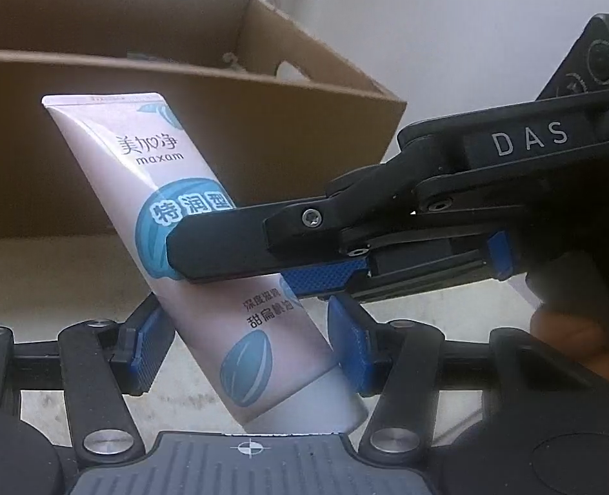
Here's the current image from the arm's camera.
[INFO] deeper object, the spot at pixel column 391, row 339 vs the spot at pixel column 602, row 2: the spot at pixel column 602, row 2
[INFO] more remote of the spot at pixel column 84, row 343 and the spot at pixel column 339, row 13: the spot at pixel column 339, row 13
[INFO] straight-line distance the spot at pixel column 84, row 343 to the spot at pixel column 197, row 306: 35 millimeters
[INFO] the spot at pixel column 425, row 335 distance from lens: 102 millimeters
